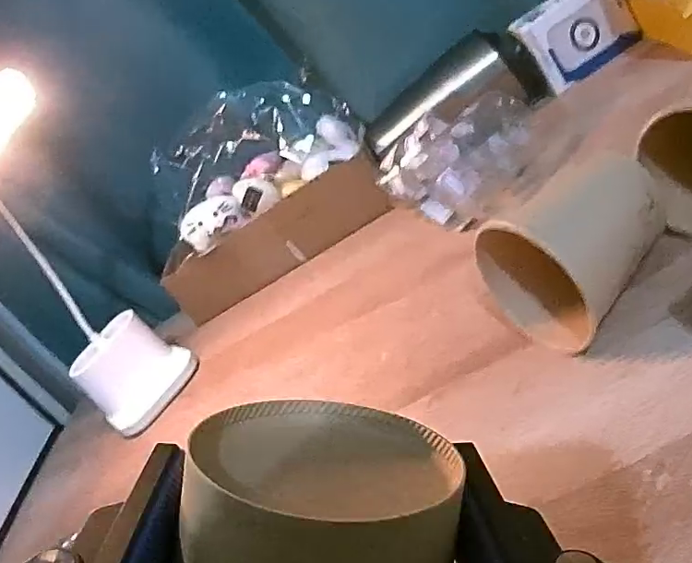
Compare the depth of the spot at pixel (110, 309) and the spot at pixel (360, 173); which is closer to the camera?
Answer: the spot at pixel (360, 173)
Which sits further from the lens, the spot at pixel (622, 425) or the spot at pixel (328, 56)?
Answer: the spot at pixel (328, 56)
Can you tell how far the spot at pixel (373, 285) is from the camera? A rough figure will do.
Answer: 0.44 metres
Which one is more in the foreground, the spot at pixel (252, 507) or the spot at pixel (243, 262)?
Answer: the spot at pixel (252, 507)
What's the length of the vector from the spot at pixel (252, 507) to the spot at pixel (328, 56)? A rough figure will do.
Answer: 0.53 metres
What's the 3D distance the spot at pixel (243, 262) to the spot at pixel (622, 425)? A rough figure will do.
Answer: 0.43 metres
